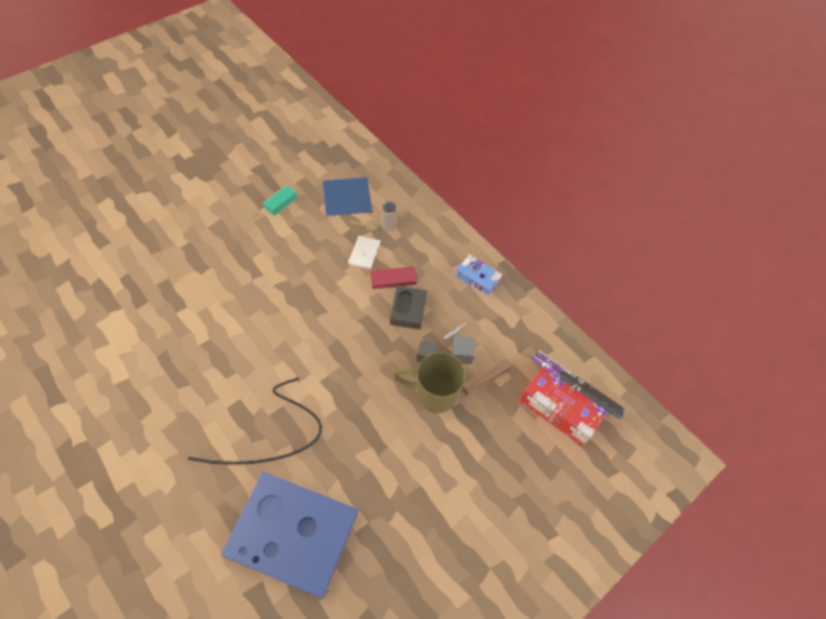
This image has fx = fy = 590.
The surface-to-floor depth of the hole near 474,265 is 0.011 meters.
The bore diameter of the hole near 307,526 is 0.030 meters.
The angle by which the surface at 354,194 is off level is 0°.
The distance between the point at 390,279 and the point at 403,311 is 0.076 meters.
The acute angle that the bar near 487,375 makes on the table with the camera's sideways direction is 34°.
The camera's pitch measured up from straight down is 31°.
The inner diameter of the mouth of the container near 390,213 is 0.030 meters.
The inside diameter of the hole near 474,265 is 0.023 meters.
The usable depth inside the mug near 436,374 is 0.083 meters.
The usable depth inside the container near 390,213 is 0.056 meters.
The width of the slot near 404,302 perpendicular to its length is 0.028 meters.
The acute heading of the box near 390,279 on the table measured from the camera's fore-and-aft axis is 76°.
